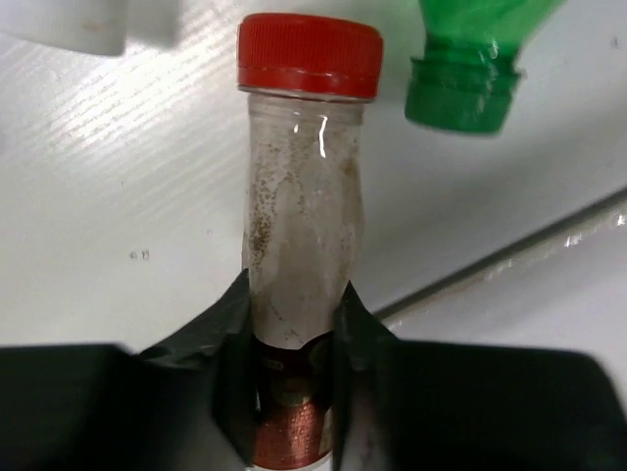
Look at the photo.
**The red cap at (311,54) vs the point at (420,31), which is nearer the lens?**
The red cap at (311,54)

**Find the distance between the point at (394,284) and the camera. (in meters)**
About 0.18 meters

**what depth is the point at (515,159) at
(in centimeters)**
About 16 centimeters

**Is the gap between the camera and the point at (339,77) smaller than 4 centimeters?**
No

